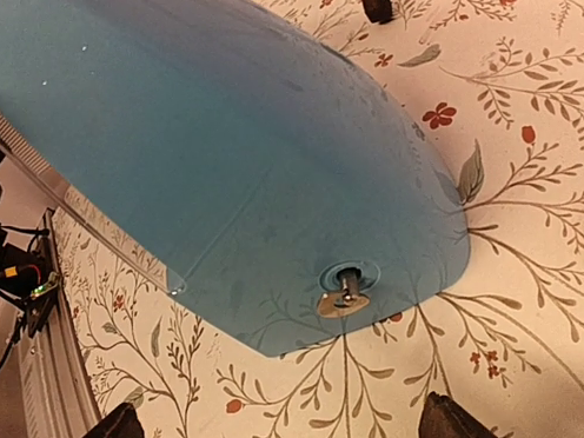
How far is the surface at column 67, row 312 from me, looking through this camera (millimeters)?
I'd say 368 mm.
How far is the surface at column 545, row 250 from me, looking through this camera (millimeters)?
I'd say 125 mm.
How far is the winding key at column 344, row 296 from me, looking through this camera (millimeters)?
I'd say 131 mm.
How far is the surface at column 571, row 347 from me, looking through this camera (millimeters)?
I'd say 105 mm.
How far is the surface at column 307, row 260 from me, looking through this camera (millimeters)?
I'd say 125 mm.
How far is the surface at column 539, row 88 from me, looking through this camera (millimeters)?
I'd say 153 mm.
